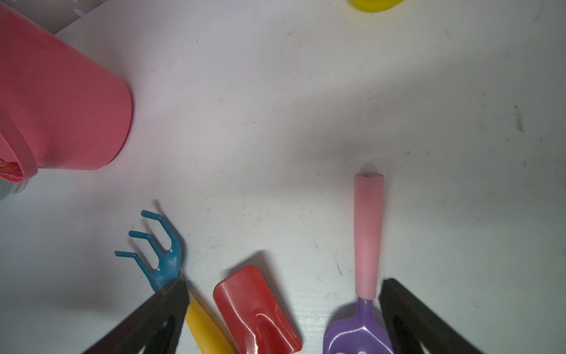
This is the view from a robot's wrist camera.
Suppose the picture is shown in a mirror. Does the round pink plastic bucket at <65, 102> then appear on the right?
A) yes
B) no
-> A) yes
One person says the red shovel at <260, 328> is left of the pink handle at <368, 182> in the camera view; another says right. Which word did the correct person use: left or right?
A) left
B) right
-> A) left
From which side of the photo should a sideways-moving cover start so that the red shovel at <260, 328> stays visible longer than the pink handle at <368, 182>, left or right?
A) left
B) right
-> B) right
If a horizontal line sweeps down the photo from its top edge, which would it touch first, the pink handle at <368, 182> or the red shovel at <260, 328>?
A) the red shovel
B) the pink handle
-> B) the pink handle
